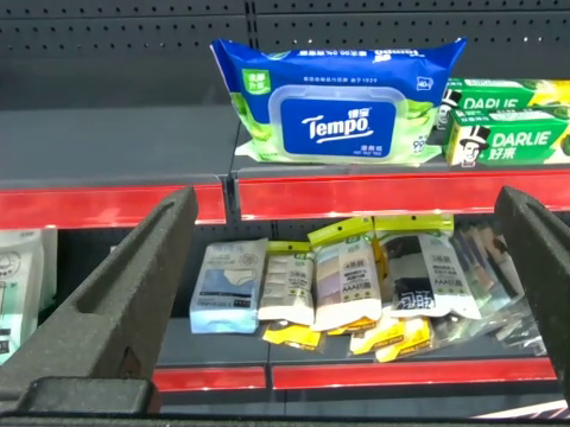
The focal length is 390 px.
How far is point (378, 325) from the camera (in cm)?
67.8
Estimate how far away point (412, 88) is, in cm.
30.8
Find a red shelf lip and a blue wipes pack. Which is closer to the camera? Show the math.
Red shelf lip: at (496, 369), depth ≈ 73.7 cm
Blue wipes pack: at (335, 106), depth ≈ 31.8 cm
Compare the depths: 31.8 < 73.7
Closer: blue wipes pack
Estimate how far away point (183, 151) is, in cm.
39.7
